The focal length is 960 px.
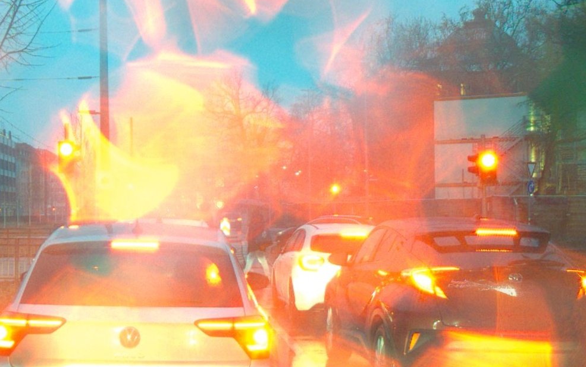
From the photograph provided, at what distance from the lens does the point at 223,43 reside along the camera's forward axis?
215 ft

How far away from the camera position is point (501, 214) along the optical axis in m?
7.54

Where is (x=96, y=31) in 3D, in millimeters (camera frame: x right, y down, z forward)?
(-6411, -4728, 31005)

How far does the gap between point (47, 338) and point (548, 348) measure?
403cm

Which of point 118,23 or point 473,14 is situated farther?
point 118,23

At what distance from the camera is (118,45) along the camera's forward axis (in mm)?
31208

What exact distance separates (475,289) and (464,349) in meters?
0.44

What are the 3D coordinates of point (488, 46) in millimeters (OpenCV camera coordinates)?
(1472, -983, 7502)

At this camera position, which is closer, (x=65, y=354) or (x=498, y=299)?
(x=65, y=354)

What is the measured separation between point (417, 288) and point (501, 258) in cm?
68

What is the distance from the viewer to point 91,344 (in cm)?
501

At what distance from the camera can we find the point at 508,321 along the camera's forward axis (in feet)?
24.4

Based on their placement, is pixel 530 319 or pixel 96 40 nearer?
pixel 530 319

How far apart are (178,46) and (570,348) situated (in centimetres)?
2547

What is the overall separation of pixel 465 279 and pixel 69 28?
998 inches

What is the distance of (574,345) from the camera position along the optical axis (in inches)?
300

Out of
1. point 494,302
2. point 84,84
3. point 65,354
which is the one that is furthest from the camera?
point 84,84

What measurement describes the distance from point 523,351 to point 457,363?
0.49 metres

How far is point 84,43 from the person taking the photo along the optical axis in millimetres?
30927

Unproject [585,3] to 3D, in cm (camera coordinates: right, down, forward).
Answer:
(440, -259, 1514)

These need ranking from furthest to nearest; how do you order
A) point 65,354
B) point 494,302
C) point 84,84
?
point 84,84, point 494,302, point 65,354

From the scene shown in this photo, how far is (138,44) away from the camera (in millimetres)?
31267

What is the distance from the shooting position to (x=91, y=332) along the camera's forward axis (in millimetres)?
5025
